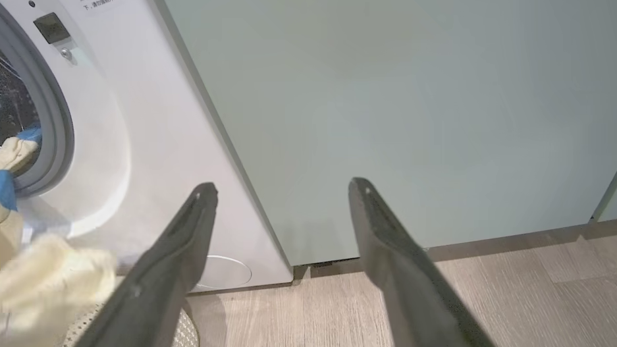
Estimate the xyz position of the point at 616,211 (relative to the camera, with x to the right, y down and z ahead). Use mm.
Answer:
(404, 49, 443)

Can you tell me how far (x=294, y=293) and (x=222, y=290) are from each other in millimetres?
132

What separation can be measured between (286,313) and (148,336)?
0.511 meters

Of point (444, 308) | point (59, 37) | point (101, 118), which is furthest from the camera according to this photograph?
point (101, 118)

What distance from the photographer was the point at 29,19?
0.776 ft

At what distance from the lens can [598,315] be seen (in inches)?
17.95

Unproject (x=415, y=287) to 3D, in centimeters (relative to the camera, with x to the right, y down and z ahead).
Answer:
(2.3, 2.4, 7.3)

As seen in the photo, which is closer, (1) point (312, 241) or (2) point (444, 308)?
(2) point (444, 308)

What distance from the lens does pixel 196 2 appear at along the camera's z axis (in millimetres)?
223

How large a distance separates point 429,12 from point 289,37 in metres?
0.108

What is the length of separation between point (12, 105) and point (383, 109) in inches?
16.98

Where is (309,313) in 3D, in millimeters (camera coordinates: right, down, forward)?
(-1, 221, 528)

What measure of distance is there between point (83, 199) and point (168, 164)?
162mm

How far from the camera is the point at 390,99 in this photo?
0.295 m

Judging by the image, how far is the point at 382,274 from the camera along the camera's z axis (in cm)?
8.3

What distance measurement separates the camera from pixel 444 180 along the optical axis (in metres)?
0.376

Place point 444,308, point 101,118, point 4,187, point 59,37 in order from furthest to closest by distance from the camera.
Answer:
point 4,187 → point 101,118 → point 59,37 → point 444,308

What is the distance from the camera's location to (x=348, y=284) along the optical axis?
0.550 m

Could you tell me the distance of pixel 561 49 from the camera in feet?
0.893

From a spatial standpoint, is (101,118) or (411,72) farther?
(101,118)

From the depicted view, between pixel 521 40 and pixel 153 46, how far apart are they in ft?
0.984

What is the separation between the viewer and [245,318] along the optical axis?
542 mm
